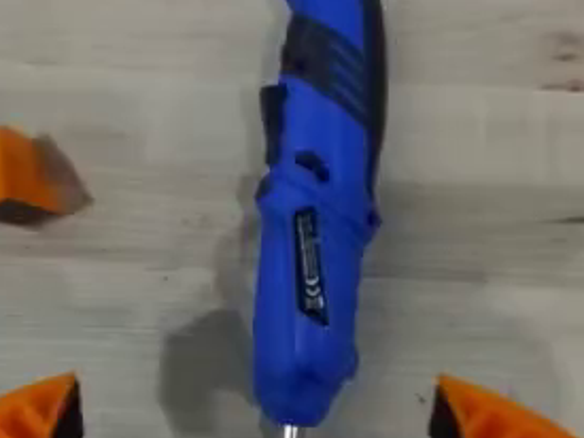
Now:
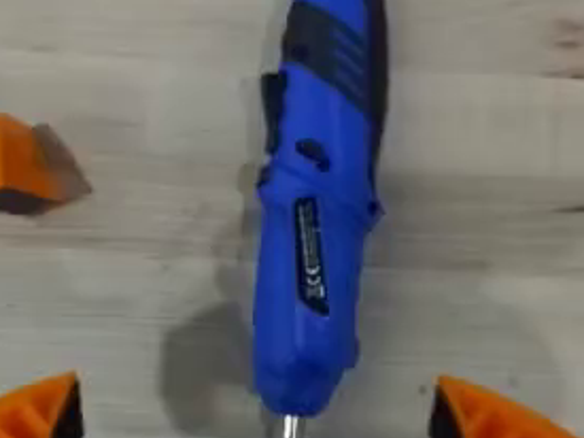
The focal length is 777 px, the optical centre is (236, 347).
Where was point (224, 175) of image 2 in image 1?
[223, 186]
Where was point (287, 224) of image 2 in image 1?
[287, 234]
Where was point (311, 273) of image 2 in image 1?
[310, 283]
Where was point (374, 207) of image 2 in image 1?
[373, 218]
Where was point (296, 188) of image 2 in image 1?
[295, 199]
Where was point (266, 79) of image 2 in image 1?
[265, 92]
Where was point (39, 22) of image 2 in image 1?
[40, 35]
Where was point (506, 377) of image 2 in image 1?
[505, 387]
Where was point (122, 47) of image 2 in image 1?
[122, 60]
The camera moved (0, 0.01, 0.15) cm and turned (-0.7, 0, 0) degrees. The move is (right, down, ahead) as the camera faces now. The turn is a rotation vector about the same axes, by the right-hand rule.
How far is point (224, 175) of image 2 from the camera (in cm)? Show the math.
In image 1: (223, 186)
Lens distortion: small
Without the rotation = (223, 186) rotated by (0.7, 0, 0) degrees = (223, 176)
Parallax in x = 223 − 224 = -1 px, too small to triangulate
Depth by eye ≈ 36.9 cm
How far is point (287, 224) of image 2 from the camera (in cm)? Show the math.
In image 1: (287, 234)
Lens distortion: small
Without the rotation = (287, 234) rotated by (0.7, 0, 0) degrees = (287, 224)
Parallax in x = 287 − 287 = 0 px, too small to triangulate
Depth by eye ≈ 33.1 cm
